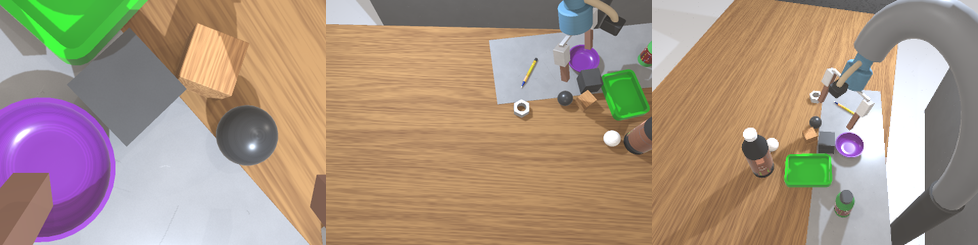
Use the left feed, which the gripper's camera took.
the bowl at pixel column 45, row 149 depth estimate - 211 mm.
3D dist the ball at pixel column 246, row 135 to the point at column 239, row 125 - 8 mm.
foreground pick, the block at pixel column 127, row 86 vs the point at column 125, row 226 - The block at pixel column 127, row 86.
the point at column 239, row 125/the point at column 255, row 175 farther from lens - The point at column 255, row 175.
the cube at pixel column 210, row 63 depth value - 194 mm.
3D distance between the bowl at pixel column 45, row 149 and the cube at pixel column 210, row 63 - 121 mm.
